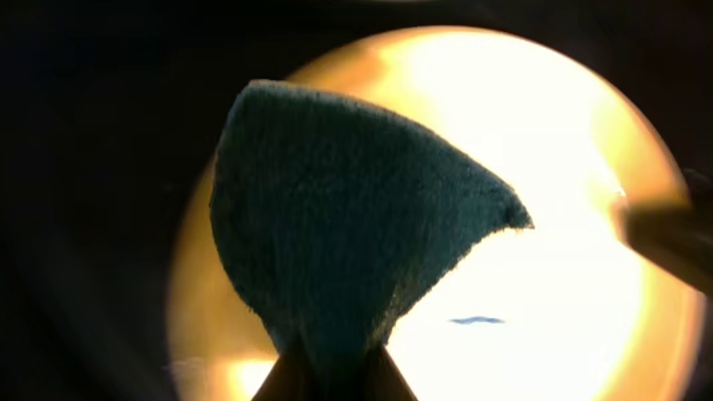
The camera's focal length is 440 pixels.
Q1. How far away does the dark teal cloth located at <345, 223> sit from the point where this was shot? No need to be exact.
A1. 85 mm

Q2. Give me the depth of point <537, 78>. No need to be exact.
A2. 172 mm

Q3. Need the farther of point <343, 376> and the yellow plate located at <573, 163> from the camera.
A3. The yellow plate located at <573, 163>

